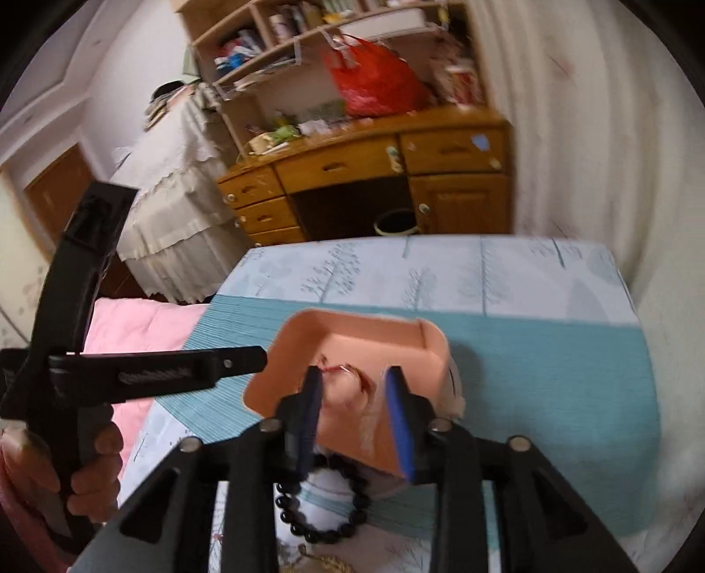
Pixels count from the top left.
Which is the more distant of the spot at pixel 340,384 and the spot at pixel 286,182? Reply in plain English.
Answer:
Looks like the spot at pixel 286,182.
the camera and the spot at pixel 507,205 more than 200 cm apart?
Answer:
no
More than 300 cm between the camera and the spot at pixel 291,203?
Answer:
no
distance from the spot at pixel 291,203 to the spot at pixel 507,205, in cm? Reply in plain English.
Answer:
roughly 83.4 cm
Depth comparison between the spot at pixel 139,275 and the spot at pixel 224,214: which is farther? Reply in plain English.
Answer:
That would be the spot at pixel 139,275.
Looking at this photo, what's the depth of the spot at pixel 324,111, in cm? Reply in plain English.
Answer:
Approximately 112.8 cm.
